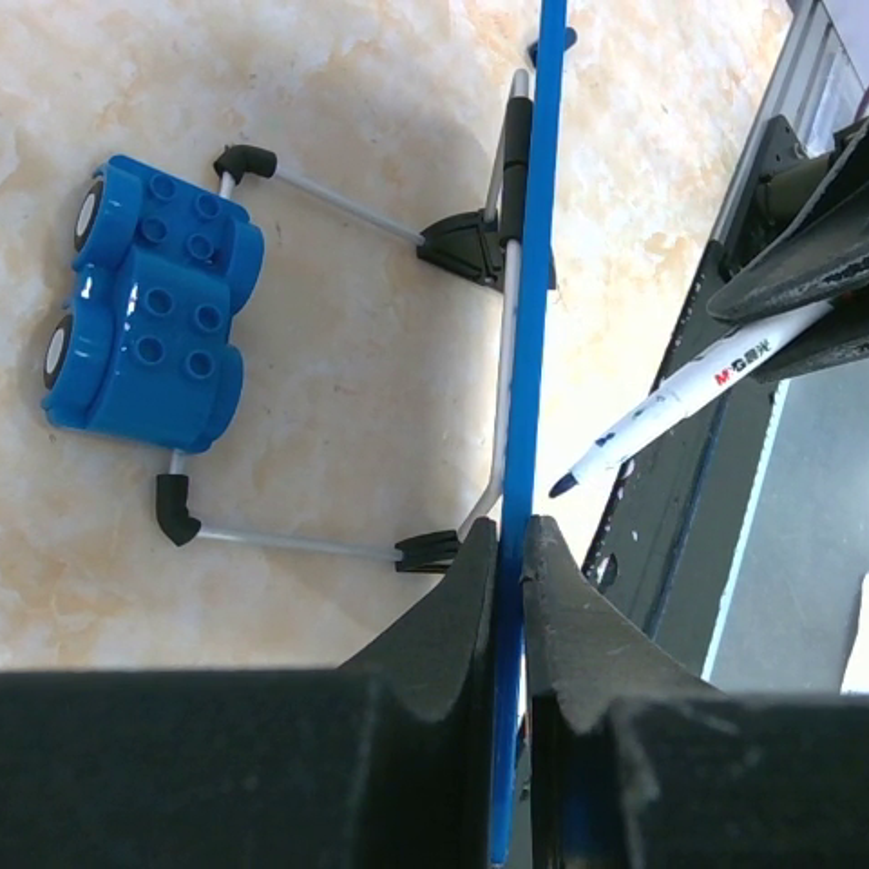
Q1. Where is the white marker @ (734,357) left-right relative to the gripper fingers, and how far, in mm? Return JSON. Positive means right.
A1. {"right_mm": 49}

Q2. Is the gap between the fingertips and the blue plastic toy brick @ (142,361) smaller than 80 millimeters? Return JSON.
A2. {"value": false}

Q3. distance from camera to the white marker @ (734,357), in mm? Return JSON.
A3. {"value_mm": 175}

